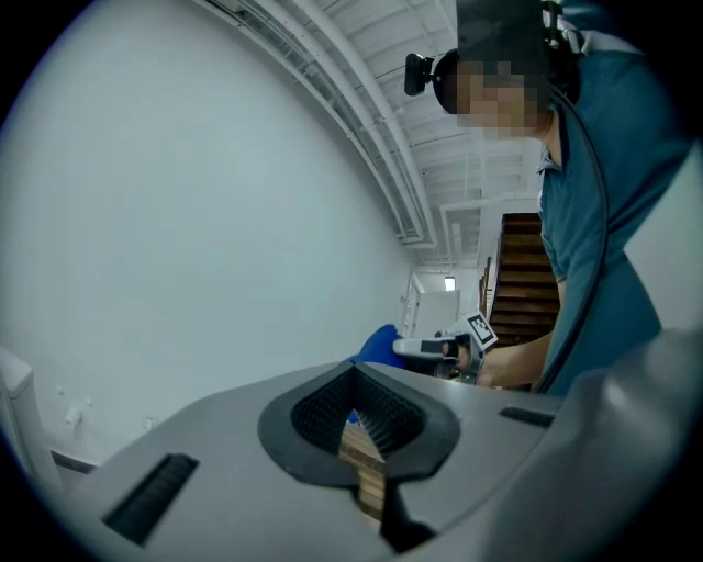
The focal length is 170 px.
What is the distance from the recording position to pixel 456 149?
118.2 centimetres

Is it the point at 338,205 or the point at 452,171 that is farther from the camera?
the point at 452,171

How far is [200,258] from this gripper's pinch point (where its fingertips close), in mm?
748

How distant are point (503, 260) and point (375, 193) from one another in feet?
5.96

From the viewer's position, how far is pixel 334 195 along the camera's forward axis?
1150 millimetres

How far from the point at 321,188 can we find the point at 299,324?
2.944 ft

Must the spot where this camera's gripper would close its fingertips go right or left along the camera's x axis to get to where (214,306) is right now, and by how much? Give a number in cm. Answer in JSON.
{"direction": "left", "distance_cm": 57.3}

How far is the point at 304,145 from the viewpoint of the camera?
90.6 centimetres

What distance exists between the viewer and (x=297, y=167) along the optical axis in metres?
0.88

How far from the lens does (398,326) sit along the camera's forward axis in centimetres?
212.7

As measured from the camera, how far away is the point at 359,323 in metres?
1.40

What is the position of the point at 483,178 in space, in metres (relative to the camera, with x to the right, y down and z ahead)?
(1.213, -0.930, 1.144)

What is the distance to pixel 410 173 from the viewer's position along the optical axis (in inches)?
49.83

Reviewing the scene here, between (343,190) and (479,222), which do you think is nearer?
(343,190)

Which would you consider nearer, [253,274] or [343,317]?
[253,274]

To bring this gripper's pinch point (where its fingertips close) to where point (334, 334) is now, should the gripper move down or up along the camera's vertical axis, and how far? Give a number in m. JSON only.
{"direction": "down", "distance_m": 0.339}

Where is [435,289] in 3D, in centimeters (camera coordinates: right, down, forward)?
(170.7, 19.9, 316.6)

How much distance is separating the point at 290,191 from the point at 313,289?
1.953 feet

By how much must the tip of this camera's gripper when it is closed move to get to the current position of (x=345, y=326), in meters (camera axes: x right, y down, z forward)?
(-0.055, 0.310, 1.139)

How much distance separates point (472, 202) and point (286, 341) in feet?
6.70

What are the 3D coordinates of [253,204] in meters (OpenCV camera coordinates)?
(-0.472, -0.360, 0.692)

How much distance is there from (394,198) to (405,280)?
3.819 feet

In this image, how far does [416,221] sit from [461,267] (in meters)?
1.32

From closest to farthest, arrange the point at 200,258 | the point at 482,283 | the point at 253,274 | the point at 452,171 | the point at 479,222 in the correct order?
the point at 200,258
the point at 253,274
the point at 452,171
the point at 479,222
the point at 482,283

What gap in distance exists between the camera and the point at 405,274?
2362mm

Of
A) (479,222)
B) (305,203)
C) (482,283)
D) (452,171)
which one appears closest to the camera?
(305,203)

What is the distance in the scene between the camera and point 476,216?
1702mm
